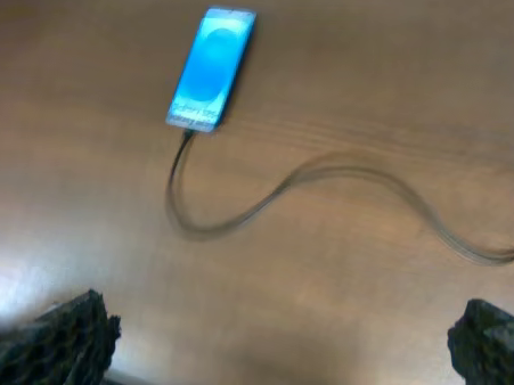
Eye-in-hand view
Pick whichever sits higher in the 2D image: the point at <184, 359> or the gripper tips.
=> the gripper tips
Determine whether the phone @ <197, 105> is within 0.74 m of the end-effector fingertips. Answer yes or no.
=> yes
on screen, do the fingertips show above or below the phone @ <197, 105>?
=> below
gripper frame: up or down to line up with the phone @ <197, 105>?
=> down
